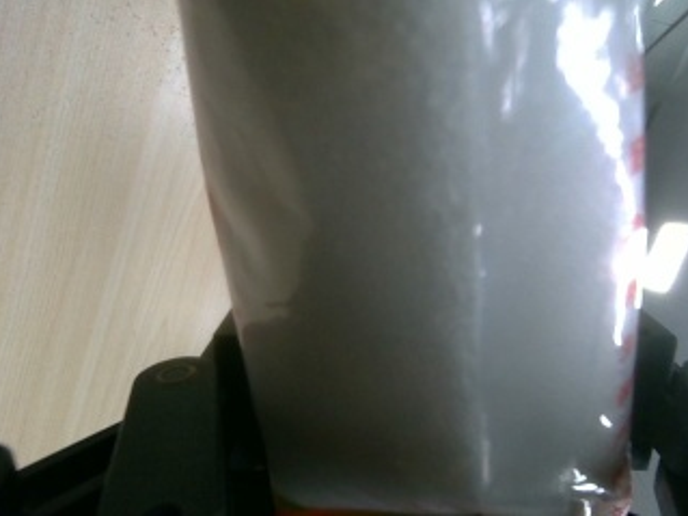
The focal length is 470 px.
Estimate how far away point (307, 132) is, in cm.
5.6
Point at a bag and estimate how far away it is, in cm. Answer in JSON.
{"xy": [428, 247], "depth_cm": 5.8}
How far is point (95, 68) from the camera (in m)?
0.191
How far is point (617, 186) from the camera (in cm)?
6.1
